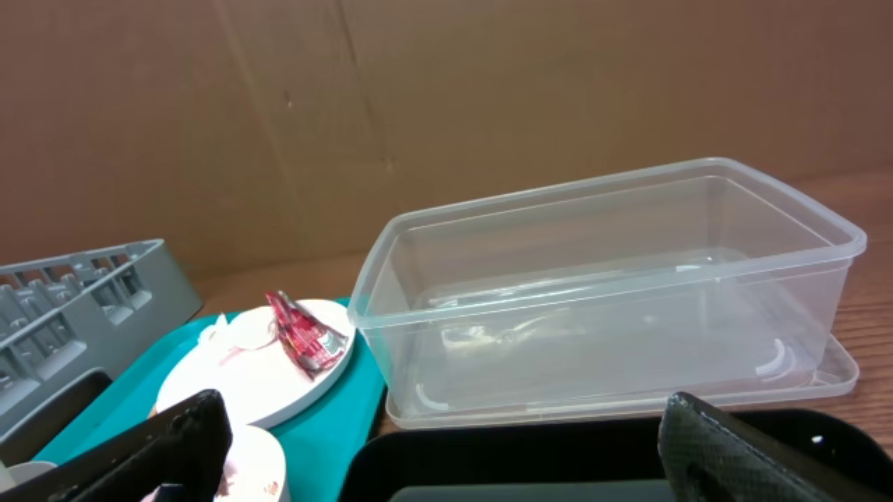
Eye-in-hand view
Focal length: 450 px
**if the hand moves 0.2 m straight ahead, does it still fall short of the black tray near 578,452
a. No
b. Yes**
a

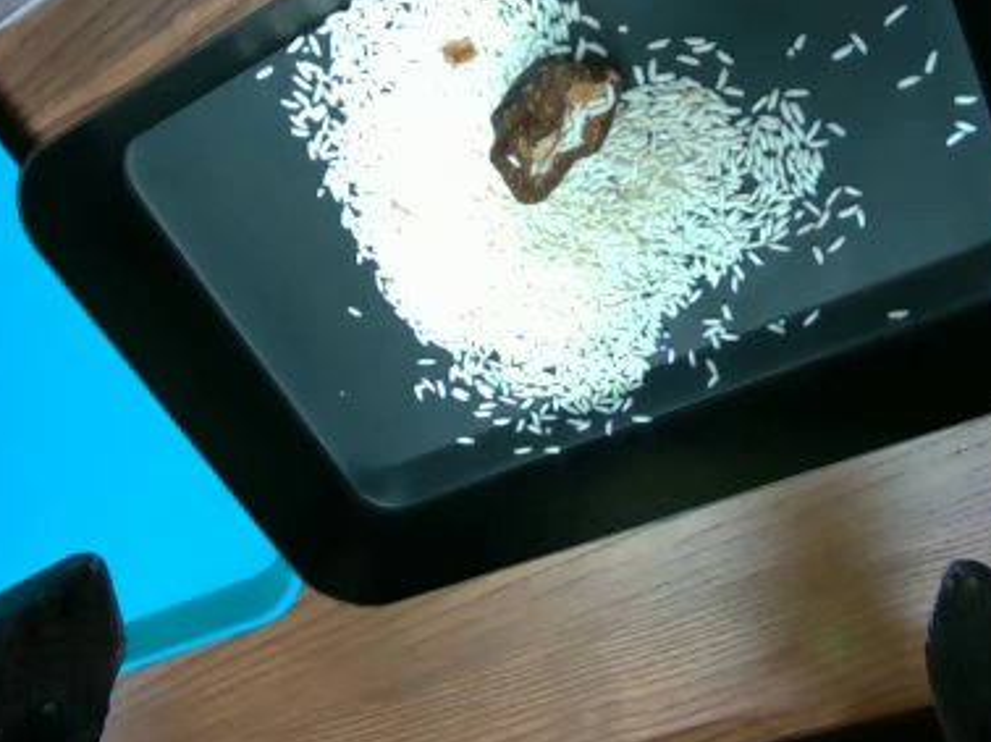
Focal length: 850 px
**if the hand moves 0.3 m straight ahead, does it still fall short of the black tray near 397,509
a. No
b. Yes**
a

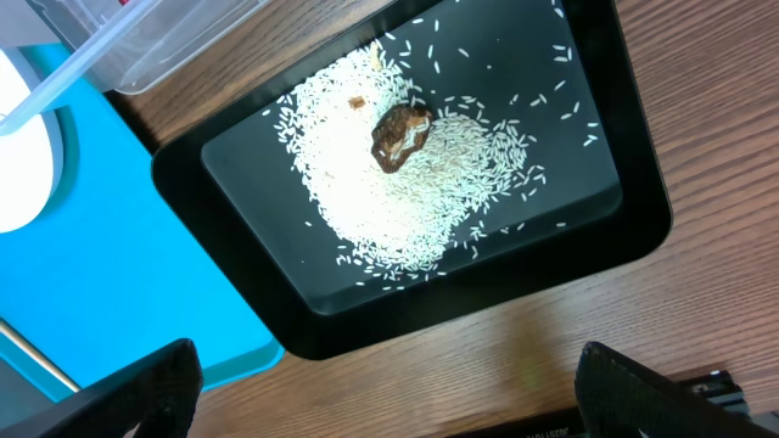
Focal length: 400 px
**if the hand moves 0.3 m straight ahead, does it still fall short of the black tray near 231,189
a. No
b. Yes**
a

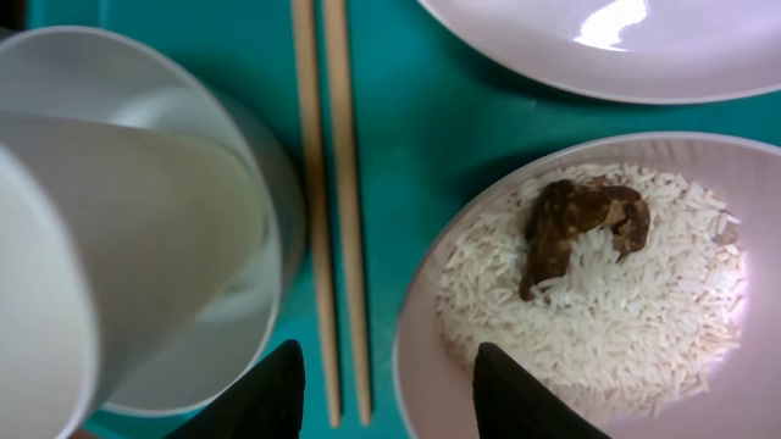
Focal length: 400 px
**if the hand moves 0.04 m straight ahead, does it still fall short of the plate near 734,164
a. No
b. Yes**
a

